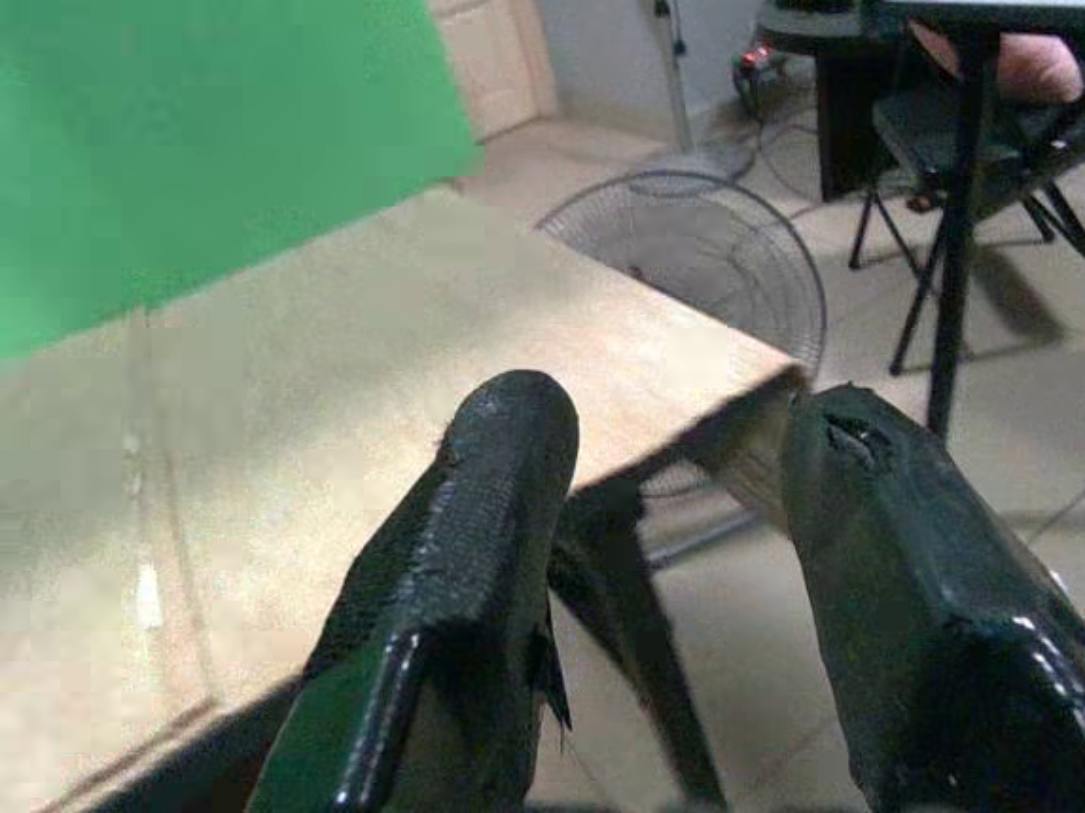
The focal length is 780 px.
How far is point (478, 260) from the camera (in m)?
0.43
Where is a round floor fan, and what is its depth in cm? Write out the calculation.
Location: (750, 273)
Edges: (596, 185), (824, 306)
Apparent size = sqrt((824 - 596)^2 + (306 - 185)^2) = 258 px
Physical size: about 32.6 cm
Depth = focal length * physical size / apparent size = 780 * 32.6 / 258 = 98.6 cm
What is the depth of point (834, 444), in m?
0.08
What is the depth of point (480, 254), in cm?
43.1
